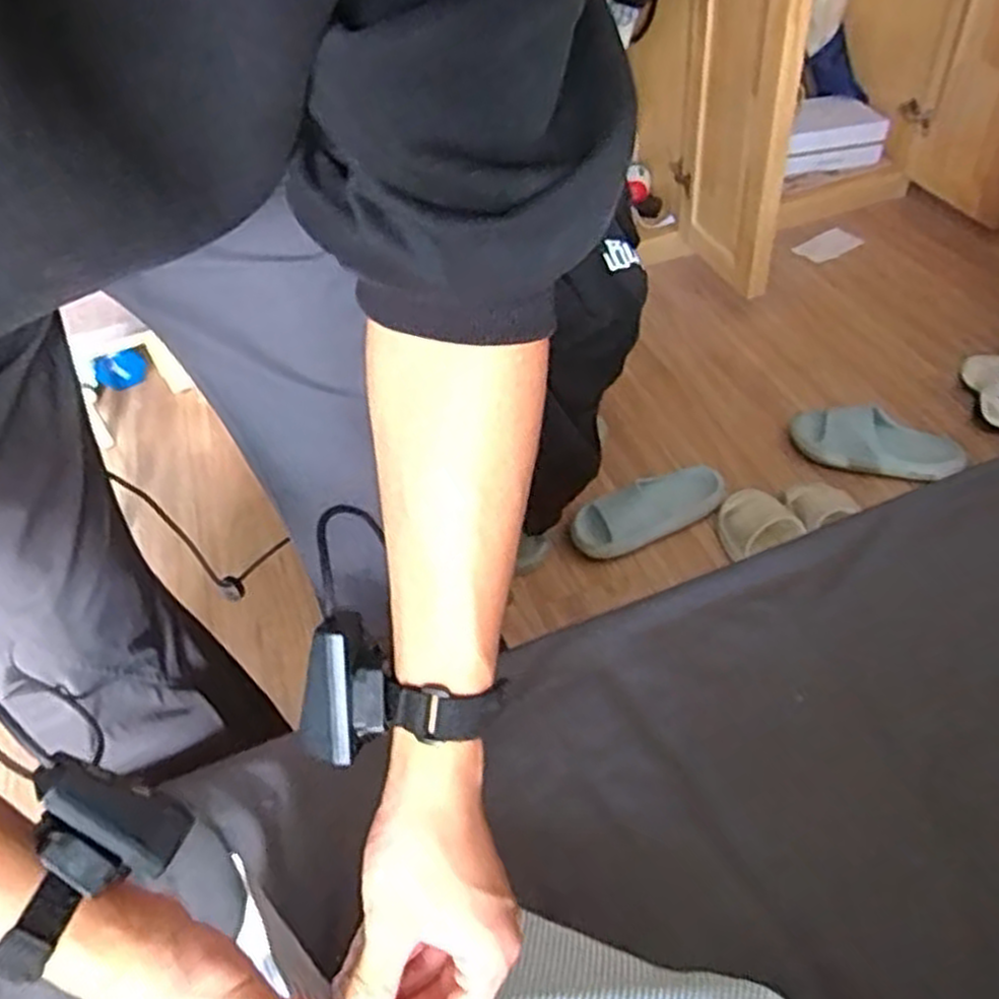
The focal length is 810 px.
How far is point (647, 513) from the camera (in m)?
1.28
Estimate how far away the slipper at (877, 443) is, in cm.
135.6
